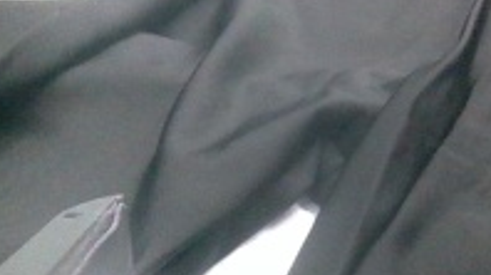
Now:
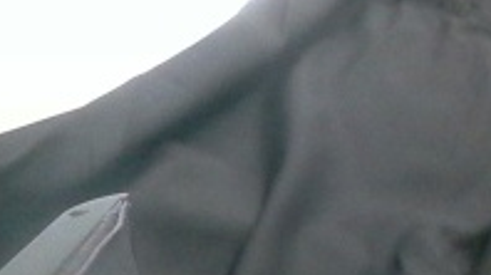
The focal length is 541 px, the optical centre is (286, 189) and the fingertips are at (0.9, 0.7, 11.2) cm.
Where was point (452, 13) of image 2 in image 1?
out of view
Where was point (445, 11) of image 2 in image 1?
out of view
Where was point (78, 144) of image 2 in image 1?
[56, 39]
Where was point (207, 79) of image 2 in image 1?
out of view
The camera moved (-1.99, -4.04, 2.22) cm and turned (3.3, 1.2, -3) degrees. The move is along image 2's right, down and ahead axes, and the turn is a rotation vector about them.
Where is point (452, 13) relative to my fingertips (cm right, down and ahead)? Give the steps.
In image 1: out of view, so can't triangulate
Depth by eye ≈ 25.2 cm
Right of the camera = (x - centre x) · depth / focal length = (452 - 286) · 25.2 / 541 = 7.7 cm
Down from the camera = (y - centre y) · depth / focal length = (13 - 189) · 25.2 / 541 = -8.2 cm
From the fingertips = (right, down, depth) - fingertips = (7.7, -8.2, 25.2) - (0.9, 0.7, 11.2) = (6.8, -8.9, 14.0) cm
Between the fingers? no
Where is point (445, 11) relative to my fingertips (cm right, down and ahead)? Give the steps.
In image 1: out of view, so can't triangulate
Depth by eye ≈ 25.4 cm
Right of the camera = (x - centre x) · depth / focal length = (445 - 286) · 25.4 / 541 = 7.5 cm
Down from the camera = (y - centre y) · depth / focal length = (11 - 189) · 25.4 / 541 = -8.4 cm
From the fingertips = (right, down, depth) - fingertips = (7.5, -8.4, 25.4) - (0.9, 0.7, 11.2) = (6.6, -9.1, 14.2) cm
Between the fingers? no
